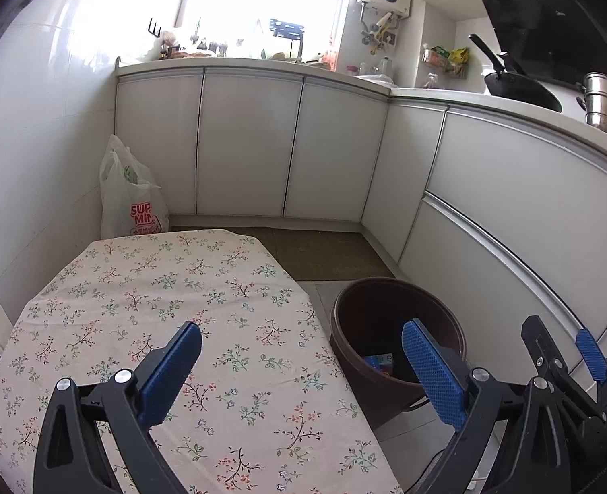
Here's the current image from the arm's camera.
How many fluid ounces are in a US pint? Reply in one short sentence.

A US pint has 16 US fluid ounces.

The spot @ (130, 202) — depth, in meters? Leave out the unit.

0.751

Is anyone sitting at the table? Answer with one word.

No

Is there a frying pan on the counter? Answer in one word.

Yes

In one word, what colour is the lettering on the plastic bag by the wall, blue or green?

Red

